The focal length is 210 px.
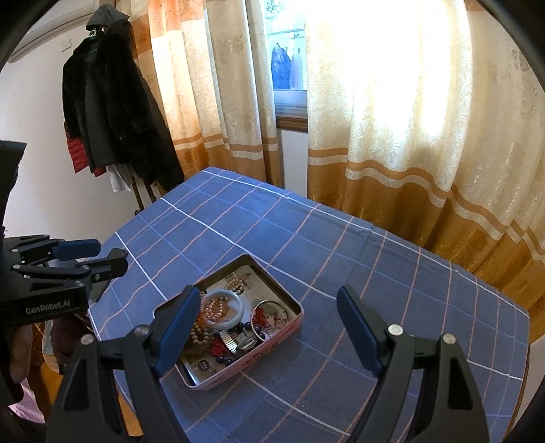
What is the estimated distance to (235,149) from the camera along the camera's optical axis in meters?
0.872

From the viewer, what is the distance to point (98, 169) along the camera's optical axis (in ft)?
2.951

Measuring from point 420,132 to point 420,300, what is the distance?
53.2 cm

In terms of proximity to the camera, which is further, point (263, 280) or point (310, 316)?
point (263, 280)

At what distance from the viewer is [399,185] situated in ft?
1.964

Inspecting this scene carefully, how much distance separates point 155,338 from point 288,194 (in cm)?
49.4

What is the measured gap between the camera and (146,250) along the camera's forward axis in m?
0.446

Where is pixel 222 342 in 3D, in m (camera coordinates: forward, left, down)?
(0.281, 0.066, 0.166)

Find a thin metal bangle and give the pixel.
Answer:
(269, 315)

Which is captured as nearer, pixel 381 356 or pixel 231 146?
pixel 381 356

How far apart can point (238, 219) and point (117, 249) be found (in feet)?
1.121

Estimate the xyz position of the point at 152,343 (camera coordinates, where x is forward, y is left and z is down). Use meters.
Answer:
(0.065, 0.045, 0.044)

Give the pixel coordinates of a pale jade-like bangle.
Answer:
(223, 308)

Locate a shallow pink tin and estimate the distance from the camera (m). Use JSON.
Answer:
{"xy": [228, 373], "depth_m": 0.233}

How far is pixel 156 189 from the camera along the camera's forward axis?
1.303m

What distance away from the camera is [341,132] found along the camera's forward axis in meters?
0.669

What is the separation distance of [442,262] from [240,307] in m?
0.424

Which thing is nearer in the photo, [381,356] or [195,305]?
[381,356]

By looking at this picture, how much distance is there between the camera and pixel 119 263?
0.479 ft

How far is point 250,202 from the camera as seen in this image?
527 mm

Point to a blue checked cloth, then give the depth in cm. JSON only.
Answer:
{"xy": [273, 232], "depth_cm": 45.0}

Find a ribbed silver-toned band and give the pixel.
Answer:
[235, 341]
